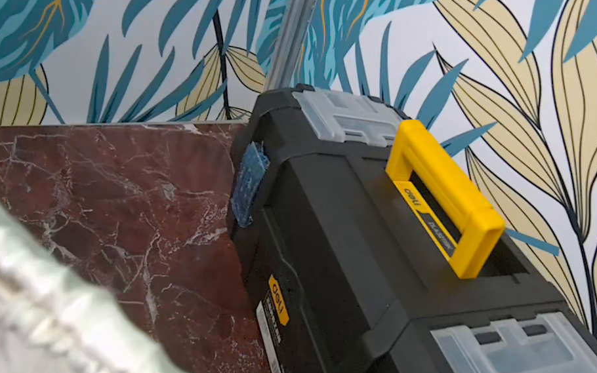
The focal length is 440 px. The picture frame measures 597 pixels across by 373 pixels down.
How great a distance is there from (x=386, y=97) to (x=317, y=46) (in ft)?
0.56

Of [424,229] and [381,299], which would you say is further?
[424,229]

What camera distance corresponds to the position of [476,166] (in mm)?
548

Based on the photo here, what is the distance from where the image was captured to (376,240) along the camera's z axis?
1.046ft

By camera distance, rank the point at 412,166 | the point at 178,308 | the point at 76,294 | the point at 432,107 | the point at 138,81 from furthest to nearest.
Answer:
1. the point at 138,81
2. the point at 432,107
3. the point at 178,308
4. the point at 412,166
5. the point at 76,294

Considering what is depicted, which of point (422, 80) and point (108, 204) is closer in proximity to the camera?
point (108, 204)

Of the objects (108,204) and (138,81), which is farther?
(138,81)

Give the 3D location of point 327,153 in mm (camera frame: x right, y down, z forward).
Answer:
(26, -26, 387)

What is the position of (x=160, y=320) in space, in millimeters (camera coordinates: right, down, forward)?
(-131, 121, 419)

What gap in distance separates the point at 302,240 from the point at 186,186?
0.891 feet

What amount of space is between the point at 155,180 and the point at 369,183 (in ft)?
1.03

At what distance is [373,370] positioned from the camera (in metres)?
0.26

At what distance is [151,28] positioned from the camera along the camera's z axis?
2.169 feet

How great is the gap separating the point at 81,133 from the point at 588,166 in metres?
0.60

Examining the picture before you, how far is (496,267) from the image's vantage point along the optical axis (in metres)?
0.36

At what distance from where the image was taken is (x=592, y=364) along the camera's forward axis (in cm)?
28.6

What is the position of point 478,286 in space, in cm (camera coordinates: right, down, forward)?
(13.2, 6.9, 31.5)

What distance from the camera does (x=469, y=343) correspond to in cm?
26.5

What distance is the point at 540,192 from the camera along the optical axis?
491mm

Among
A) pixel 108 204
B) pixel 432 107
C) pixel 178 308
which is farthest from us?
pixel 432 107

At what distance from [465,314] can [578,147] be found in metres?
0.28

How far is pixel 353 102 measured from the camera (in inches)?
18.96

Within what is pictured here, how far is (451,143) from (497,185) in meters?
0.08
